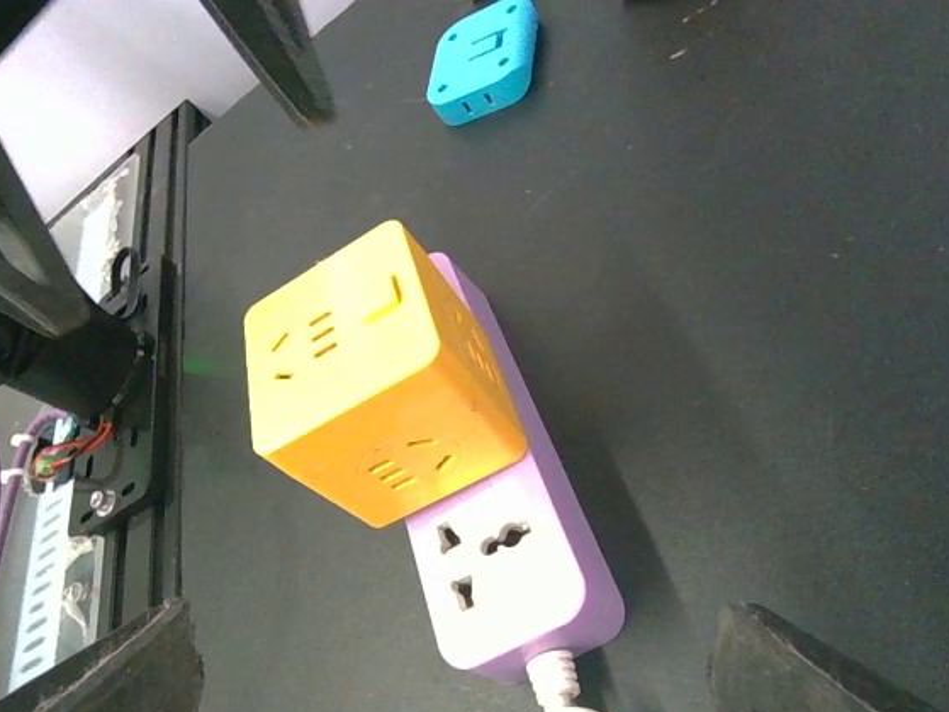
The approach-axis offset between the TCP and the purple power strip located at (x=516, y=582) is 78 millimeters.
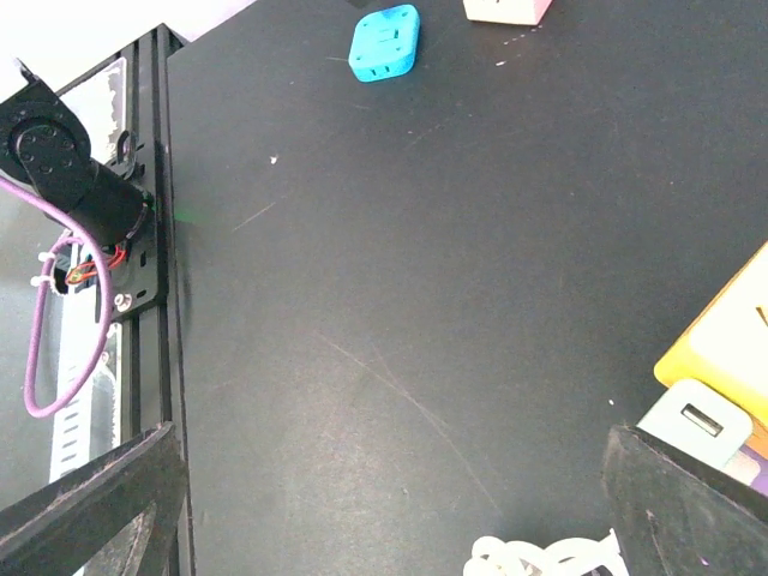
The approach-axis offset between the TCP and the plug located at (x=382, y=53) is 359 millimeters.
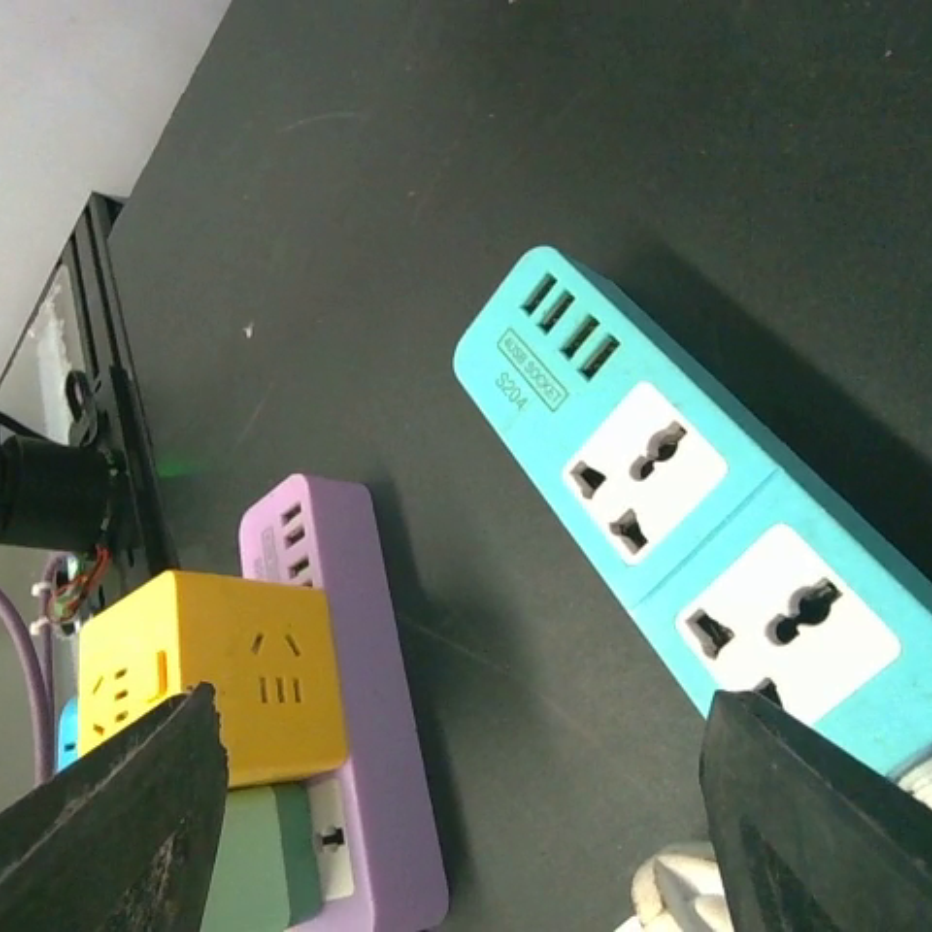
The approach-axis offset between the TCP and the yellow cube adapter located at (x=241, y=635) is 110 millimeters.
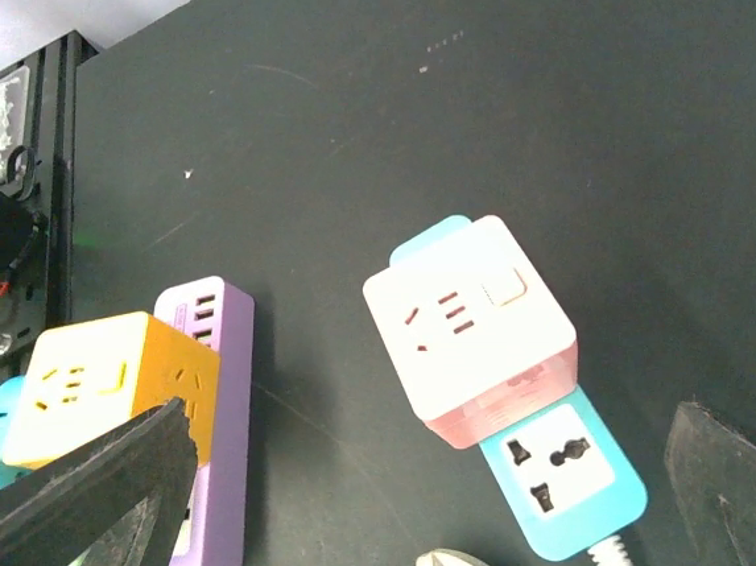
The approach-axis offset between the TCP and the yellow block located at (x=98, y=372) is 98 millimeters.
